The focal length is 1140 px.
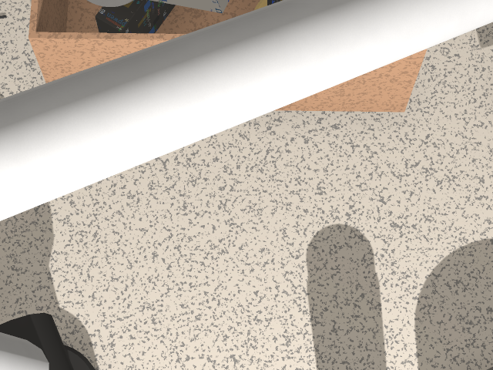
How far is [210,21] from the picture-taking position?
1.277 m

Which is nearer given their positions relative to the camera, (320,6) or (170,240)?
(320,6)

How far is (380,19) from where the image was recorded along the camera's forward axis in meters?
0.707

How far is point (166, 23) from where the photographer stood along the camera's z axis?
127.6 cm

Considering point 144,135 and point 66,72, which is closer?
point 144,135

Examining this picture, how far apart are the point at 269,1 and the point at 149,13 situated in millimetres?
133

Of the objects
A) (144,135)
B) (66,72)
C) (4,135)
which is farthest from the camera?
(66,72)

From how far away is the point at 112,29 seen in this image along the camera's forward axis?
118.3 cm

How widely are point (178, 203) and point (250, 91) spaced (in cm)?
55.7

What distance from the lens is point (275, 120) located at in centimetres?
124.2

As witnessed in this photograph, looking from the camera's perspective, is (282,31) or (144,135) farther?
(282,31)

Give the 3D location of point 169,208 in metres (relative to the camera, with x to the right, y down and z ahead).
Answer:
(-0.081, 0.025, 1.209)

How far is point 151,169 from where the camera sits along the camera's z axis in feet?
4.012

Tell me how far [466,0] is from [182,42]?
7.90 inches

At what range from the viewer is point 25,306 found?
3.852 ft

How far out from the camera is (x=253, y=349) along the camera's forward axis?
1161 millimetres

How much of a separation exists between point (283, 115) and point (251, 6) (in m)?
0.135

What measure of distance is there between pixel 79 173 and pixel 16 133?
0.043 metres

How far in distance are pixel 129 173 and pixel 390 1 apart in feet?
1.844

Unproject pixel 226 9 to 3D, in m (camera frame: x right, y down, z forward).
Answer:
(-0.023, -0.196, 1.282)

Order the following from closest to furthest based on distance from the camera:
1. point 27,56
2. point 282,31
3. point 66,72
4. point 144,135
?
point 144,135
point 282,31
point 66,72
point 27,56

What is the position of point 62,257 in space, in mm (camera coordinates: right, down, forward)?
(-191, 76, 1191)

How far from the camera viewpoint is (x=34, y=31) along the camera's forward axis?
1087mm
